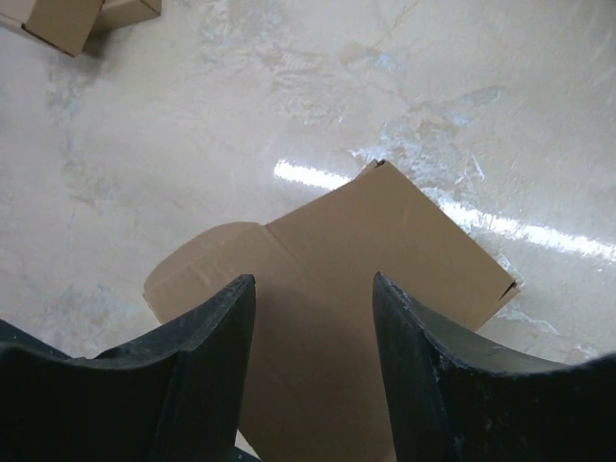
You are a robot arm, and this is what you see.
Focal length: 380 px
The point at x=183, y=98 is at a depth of 0.363 meters.
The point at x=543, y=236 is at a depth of 0.259 meters.
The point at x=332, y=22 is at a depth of 0.318 meters.
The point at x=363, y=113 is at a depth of 0.305 meters.
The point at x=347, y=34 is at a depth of 0.313 meters.
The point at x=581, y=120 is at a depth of 0.255 meters.
